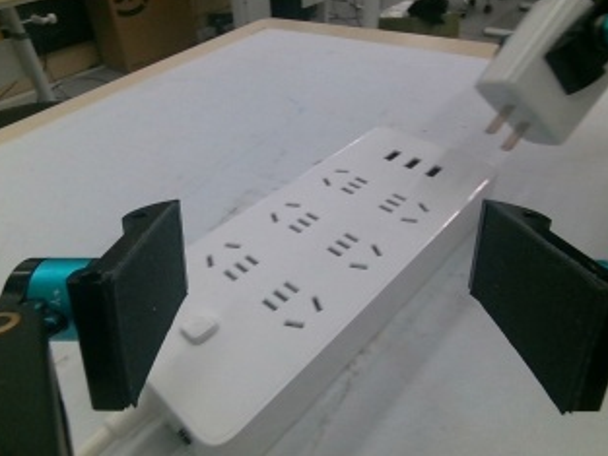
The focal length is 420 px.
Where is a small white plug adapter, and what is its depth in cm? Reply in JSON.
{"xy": [519, 84], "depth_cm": 18.4}
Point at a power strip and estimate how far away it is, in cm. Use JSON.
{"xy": [307, 270], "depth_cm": 18.9}
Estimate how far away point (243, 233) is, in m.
0.210
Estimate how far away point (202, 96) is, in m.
0.425
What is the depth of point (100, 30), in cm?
229.0
